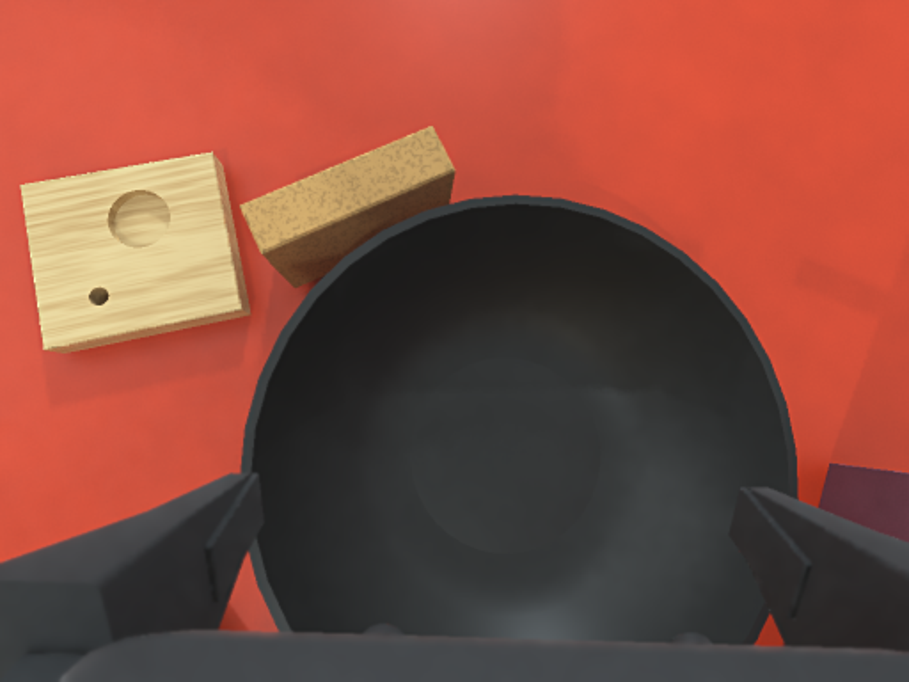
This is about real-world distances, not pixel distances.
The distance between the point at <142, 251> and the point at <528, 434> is 15.5cm.
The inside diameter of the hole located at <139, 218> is 2.2cm.
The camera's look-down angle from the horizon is 81°.
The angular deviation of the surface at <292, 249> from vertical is 1°.
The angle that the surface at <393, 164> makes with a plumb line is 90°.
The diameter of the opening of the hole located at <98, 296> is 0.7cm.
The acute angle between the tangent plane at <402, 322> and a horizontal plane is 42°.
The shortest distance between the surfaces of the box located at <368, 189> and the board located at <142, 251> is 1.4cm.
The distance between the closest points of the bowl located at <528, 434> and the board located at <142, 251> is 3.9cm.
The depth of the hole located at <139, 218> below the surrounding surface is 0.4cm.
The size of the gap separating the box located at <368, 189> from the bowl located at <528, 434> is 0.7cm.
